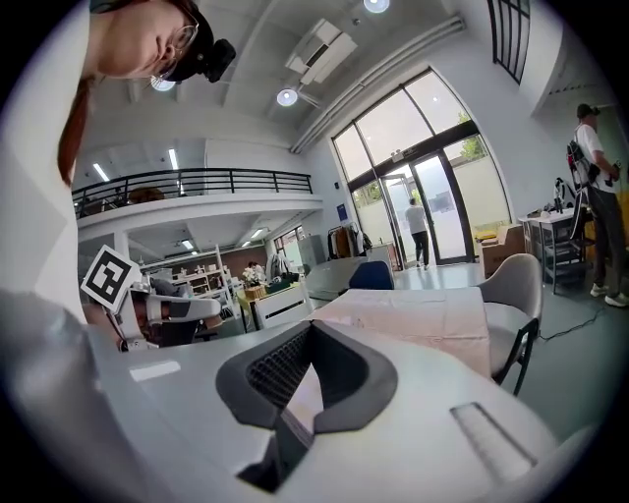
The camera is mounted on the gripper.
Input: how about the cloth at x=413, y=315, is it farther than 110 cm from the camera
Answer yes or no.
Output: No.
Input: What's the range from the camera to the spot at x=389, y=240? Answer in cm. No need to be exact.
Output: Roughly 362 cm.
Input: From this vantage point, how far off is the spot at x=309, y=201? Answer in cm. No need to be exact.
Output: Its depth is about 450 cm.
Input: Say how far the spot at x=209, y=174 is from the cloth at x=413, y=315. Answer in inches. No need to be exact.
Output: My estimate is 185 in.
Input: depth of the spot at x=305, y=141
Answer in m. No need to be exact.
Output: The depth is 4.42 m.
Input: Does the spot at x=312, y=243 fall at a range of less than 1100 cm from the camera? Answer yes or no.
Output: Yes.
